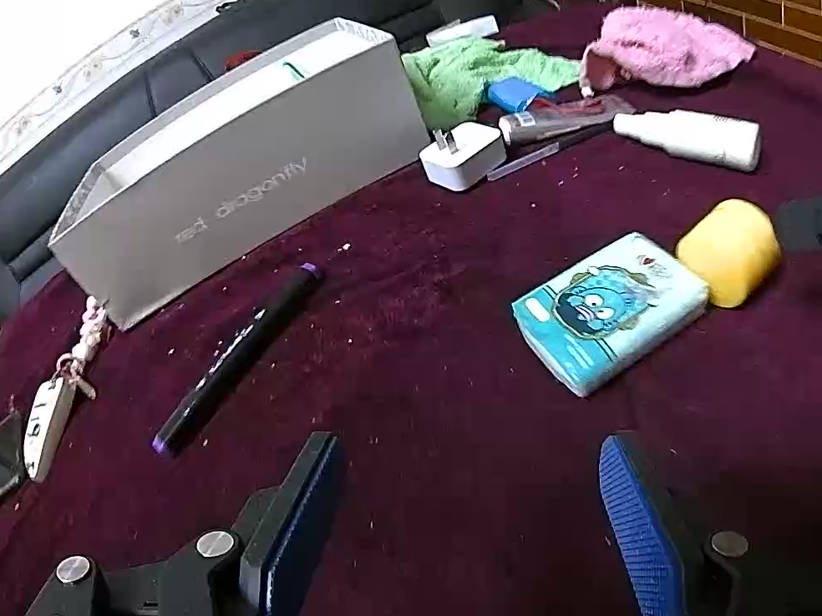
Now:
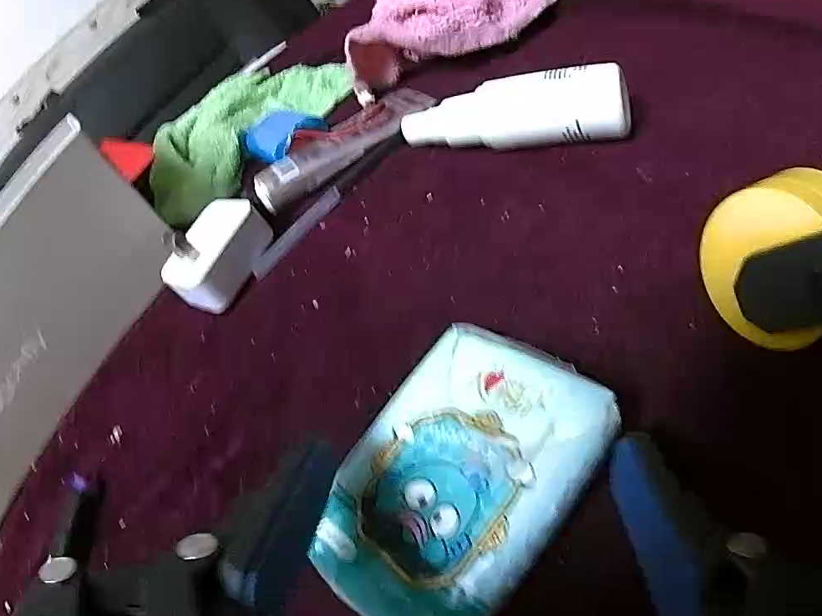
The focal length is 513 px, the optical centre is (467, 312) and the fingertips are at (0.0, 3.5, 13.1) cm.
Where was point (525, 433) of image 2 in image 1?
[658, 285]
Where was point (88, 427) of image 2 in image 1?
[315, 239]
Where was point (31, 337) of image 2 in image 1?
[296, 161]
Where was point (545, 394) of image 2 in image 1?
[673, 273]
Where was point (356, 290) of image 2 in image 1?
[561, 206]
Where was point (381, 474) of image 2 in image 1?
[574, 286]
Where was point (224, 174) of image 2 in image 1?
[466, 107]
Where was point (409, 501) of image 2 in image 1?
[586, 301]
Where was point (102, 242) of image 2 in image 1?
[373, 118]
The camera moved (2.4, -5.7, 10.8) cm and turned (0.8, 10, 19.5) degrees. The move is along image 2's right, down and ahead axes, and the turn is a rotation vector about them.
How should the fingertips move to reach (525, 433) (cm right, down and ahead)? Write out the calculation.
Match in image 1: (658, 285)
Lens distortion: small
Corrected for the turn = (658, 285) rotated by (-0.8, -10, -19.5) degrees = (545, 248)
Disparity in y = 248 − 433 = -185 px
Pixels from centre = 248 − 312 = -64 px
Depth = (focal length × move down − pixels from centre × move ahead) / disparity = (513 × (-5.7) − (-64) × 10.8) / (-185) = (-2924.1 − (-691.2)) / (-185) = -2232.9 / (-185) = 12.1 cm
Right of the camera = (x − centre x) × depth / focal length = (525 − 467) × 12.1 / 513 = 1.4 cm
Down from the camera = (y − centre y) × depth / focal length = (433 − 312) × 12.1 / 513 = 2.9 cm
From the fingertips = (right, down, depth) − fingertips = (1.4, 2.9, 12.1) − (0.0, 3.5, 13.1) = (1.4, -0.6, -1.0) cm
If I closed now, would that point be between the fingertips? yes
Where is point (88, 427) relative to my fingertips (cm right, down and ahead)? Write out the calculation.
Match in image 1: (315, 239)
Lens distortion: too large to triangulate
Estimated depth ≈ 20.5 cm
Right of the camera ≈ -19.4 cm
Down from the camera ≈ 5.9 cm
From the fingertips = (right, down, depth) − fingertips = (-19.4, 5.9, 20.5) − (0.0, 3.5, 13.1) = (-19.4, 2.4, 7.4) cm
If I closed now, would that point be between the fingertips? no
